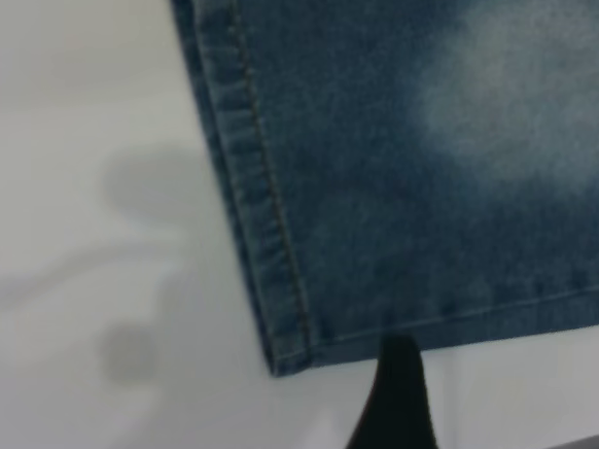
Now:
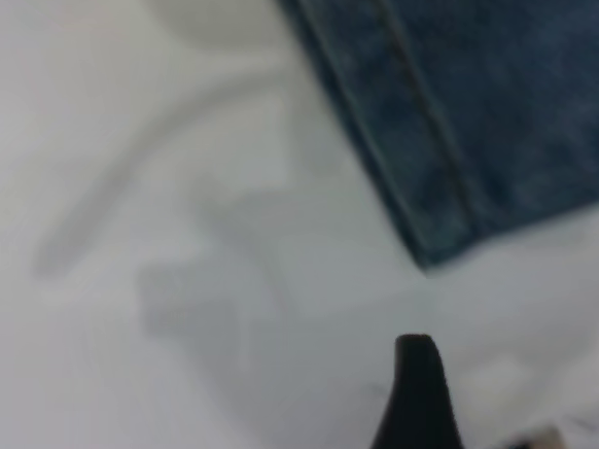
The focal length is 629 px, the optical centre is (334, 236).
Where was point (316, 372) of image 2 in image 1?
[177, 443]
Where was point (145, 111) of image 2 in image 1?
[123, 250]
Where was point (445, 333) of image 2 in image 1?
[268, 433]
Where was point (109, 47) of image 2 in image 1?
[115, 209]
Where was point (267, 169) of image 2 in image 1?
[186, 301]
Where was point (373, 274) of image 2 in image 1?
[233, 383]
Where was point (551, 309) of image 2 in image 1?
[336, 431]
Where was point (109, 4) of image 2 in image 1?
[124, 187]
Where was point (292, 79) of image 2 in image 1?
[217, 254]
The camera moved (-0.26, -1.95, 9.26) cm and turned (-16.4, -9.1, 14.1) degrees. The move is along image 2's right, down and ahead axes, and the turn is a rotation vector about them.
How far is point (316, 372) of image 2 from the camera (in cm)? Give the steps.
In image 1: (177, 443)
Lens distortion: small
With the camera's turn undone = (177, 443) rotated by (16.4, 9.1, -14.1) degrees = (315, 272)
Parallax in y = 272 - 372 = -100 px
Pixels from centre = 272 - 236 = 36 px
Depth = (focal length * move down - pixels from centre * move ahead) / parallax = (629 * (-1.95) - 36 * 9.26) / (-100) = (-1226.55 - 333.36) / (-100) = -1559.91 / (-100) = 15.6 cm
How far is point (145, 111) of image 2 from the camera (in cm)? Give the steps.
In image 1: (123, 250)
Lens distortion: small
With the camera's turn undone = (123, 250) rotated by (16.4, 9.1, -14.1) degrees = (213, 110)
Parallax in x = 213 - 145 = 68 px
Pixels from centre = 213 - 334 = -121 px
Depth = (focal length * move right - pixels from centre * move ahead) / parallax = (629 * (-0.26) - (-121) * 9.26) / 68 = (-163.54 - (-1120.46)) / 68 = 956.92 / 68 = 14.1 cm
